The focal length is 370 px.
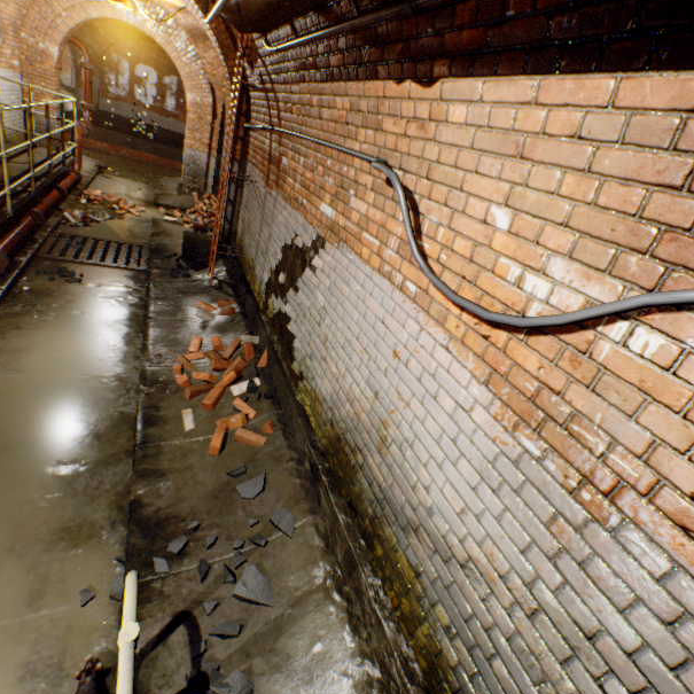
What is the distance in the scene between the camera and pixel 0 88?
801 cm

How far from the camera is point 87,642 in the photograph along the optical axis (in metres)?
2.28

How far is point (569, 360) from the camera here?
4.47 feet

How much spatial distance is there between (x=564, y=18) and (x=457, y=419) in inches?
63.4

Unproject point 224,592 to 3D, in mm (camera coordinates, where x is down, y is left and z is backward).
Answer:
(1696, 848, -2569)

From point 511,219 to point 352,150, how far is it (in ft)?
5.42

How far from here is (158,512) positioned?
296 centimetres

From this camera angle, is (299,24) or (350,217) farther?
(299,24)

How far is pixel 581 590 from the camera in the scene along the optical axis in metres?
1.33

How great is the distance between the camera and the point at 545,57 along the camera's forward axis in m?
1.30

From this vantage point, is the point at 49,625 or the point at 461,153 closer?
the point at 461,153

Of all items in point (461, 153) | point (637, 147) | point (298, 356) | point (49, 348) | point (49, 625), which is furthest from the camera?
point (49, 348)

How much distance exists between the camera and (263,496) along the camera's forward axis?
3155mm

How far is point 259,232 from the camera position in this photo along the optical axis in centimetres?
556

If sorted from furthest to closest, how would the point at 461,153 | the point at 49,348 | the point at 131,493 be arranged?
1. the point at 49,348
2. the point at 131,493
3. the point at 461,153

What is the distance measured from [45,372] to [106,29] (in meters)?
23.4

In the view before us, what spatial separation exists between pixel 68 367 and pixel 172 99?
971 inches

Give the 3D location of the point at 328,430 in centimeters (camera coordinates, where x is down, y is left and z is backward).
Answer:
(72, 16, -319)

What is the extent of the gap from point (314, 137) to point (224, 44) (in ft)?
13.0

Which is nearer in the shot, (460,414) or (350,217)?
(460,414)

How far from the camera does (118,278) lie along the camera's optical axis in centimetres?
635

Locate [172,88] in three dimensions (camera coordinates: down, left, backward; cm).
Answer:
(-1553, 1047, -2177)

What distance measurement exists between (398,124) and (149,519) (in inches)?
132
